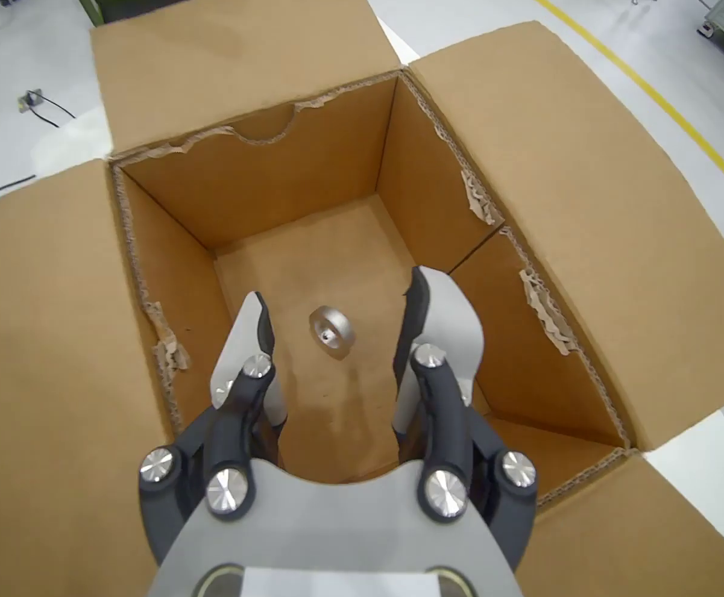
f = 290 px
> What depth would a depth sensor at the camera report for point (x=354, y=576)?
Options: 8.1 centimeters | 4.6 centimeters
4.6 centimeters
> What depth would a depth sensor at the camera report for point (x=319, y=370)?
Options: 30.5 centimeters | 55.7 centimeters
30.5 centimeters
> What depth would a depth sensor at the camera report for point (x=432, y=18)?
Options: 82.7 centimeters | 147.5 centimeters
147.5 centimeters
